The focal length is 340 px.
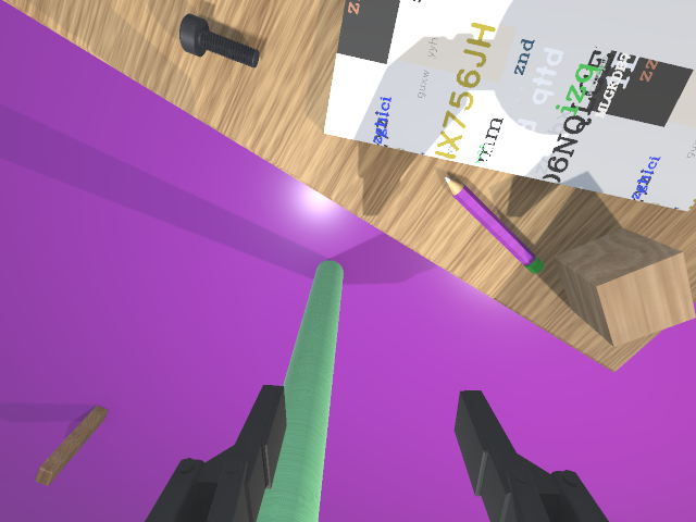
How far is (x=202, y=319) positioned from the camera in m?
1.219

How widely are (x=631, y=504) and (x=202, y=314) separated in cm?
198.4

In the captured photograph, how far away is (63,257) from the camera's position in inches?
45.07

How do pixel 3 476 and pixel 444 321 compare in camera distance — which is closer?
pixel 444 321

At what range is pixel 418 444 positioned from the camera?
1413mm

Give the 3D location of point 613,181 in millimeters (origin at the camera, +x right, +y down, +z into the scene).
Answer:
(165, -50, 214)

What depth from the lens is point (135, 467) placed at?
4.965 ft

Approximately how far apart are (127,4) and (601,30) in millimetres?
263

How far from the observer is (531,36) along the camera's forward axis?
7.35 inches

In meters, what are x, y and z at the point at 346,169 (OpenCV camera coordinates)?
(-0.001, -0.060, 0.226)

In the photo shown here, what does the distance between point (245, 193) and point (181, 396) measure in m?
0.873

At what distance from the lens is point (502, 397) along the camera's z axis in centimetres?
131.0

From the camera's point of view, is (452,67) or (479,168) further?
(479,168)

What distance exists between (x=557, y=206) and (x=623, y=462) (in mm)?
1777

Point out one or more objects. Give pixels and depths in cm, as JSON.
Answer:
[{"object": "bolt", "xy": [204, 40], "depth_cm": 18.9}, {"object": "book", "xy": [527, 88], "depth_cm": 19.6}, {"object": "cube", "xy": [626, 285], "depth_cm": 19.9}, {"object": "pencil", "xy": [495, 226], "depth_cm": 22.7}]

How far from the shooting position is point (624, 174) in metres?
0.212

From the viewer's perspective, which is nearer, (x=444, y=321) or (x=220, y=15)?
(x=220, y=15)

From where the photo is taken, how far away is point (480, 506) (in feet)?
5.060
